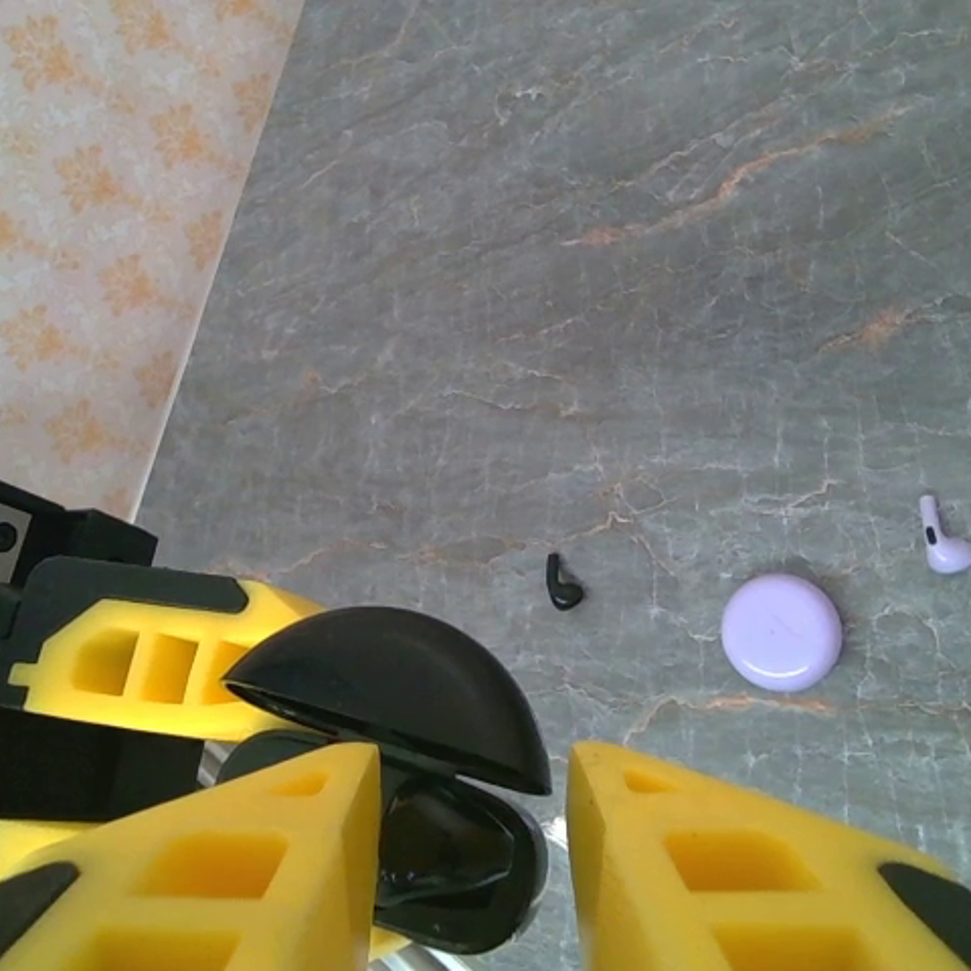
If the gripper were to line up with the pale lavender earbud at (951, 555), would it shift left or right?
right
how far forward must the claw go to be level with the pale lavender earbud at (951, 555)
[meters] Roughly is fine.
0.19
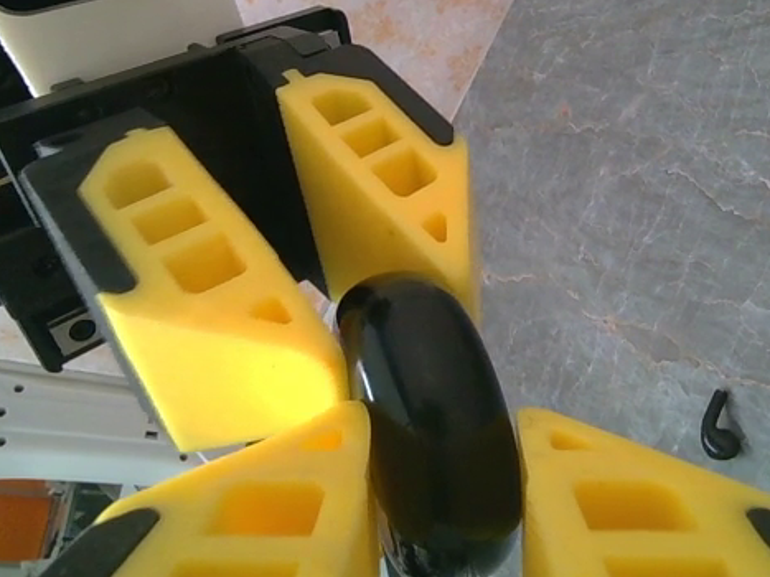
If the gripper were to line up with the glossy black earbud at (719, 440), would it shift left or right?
right
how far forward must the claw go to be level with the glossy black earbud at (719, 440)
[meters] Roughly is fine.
0.15
